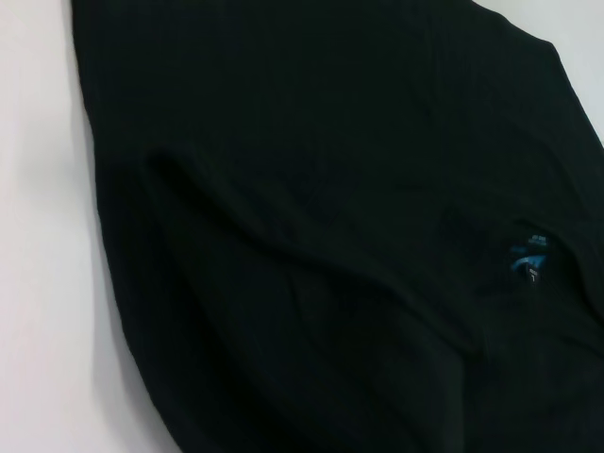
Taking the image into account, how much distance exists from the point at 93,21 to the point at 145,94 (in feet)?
0.126

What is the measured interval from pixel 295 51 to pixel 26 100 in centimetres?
16.0

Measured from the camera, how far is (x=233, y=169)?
0.829ft

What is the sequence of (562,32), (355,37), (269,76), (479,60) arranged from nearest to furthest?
1. (269,76)
2. (355,37)
3. (479,60)
4. (562,32)

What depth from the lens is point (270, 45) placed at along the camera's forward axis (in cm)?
31.2

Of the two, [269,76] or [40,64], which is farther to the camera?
[269,76]

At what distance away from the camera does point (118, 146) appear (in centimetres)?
21.8

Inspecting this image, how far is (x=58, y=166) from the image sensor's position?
0.670ft

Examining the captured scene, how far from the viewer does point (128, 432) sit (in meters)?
0.174

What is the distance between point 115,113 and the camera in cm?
22.6

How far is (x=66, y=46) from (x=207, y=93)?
61mm

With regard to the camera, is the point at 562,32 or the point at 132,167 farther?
the point at 562,32

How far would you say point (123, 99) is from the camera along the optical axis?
9.12 inches

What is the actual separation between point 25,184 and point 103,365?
2.61 inches

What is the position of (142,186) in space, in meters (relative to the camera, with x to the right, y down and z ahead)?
(-0.057, -0.016, 0.215)

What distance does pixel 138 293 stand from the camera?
0.197 m

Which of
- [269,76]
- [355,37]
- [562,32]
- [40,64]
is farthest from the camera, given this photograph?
[562,32]

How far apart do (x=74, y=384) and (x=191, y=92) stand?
0.139 m

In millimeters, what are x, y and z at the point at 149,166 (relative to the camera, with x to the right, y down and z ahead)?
(-56, -24, 220)

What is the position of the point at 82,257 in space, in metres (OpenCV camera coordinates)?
(-0.071, 0.009, 0.193)

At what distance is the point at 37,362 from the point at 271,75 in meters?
0.188

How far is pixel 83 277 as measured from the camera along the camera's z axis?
0.622 ft

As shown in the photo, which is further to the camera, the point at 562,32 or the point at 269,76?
the point at 562,32
